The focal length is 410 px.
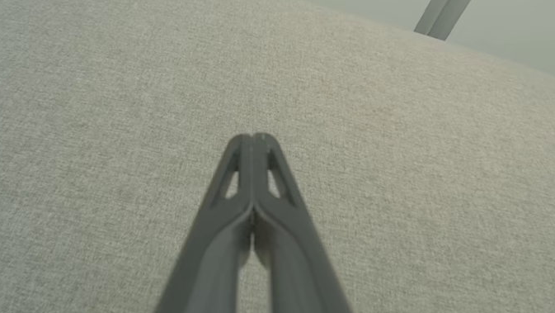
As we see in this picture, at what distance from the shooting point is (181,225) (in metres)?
0.192

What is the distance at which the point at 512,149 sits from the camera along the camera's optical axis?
30.8cm

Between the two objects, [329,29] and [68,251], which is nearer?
[68,251]

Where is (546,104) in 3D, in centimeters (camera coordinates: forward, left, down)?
(38.8, -25.4, -5.0)

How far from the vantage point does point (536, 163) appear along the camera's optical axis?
0.304 m

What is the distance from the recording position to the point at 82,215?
7.10 inches

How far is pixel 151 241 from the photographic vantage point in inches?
7.17

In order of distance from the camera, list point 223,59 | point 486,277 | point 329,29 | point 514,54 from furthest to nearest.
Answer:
point 514,54, point 329,29, point 223,59, point 486,277

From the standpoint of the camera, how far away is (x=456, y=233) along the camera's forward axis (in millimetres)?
236

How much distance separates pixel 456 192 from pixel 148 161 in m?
0.187

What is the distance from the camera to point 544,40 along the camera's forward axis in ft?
2.553

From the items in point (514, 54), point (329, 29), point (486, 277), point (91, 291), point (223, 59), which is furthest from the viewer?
point (514, 54)

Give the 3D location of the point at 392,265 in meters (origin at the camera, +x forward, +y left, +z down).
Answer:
(0.211, -0.058, 0.054)

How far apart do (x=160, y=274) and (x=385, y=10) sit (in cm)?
69.9

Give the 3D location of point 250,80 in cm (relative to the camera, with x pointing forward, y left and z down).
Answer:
(28.5, 1.8, -5.6)

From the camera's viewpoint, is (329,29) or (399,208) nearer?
(399,208)

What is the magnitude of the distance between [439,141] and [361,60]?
10.1 cm

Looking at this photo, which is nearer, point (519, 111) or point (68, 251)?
point (68, 251)

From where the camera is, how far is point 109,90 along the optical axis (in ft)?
0.788

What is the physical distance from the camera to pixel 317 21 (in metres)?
0.396

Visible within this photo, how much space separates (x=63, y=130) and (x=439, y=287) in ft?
0.697

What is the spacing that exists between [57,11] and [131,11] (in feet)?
0.189
